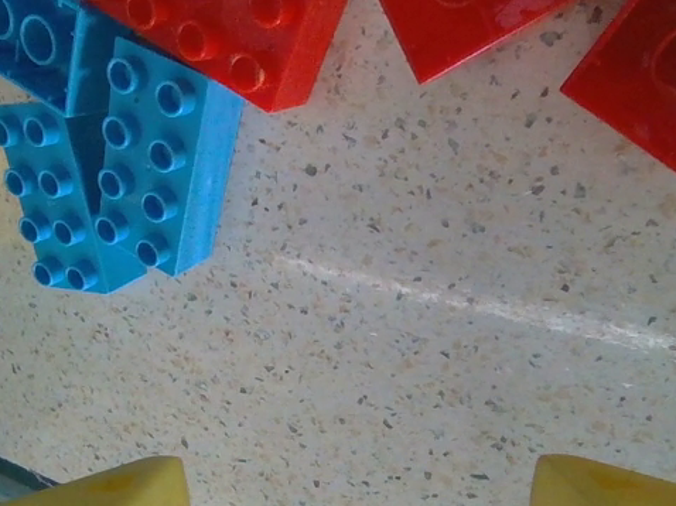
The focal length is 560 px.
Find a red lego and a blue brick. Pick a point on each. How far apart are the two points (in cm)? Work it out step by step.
Red lego: pixel (249, 17), depth ≈ 12.8 cm
Blue brick: pixel (170, 129), depth ≈ 15.0 cm
Gap in the image plane ≈ 3.2 cm
Depth gap = 15.0 - 12.8 = 2.2 cm
Straight-line distance = √(gap in the image plane² + depth gap²) = √(3.2² + 2.2²) = 3.9 cm
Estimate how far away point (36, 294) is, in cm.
23.4
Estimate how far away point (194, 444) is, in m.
0.231
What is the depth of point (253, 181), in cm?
16.9
